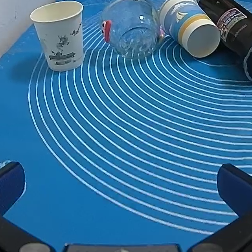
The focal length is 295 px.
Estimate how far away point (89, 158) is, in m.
0.265
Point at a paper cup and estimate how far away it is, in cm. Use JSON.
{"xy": [59, 40], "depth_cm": 36.0}
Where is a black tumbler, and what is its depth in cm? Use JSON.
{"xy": [243, 41], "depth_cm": 32.9}
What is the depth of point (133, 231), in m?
0.202
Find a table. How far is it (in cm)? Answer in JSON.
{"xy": [200, 137], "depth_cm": 27.6}
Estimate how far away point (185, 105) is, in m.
0.318
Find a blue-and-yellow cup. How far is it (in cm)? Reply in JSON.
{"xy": [190, 29], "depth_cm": 36.8}
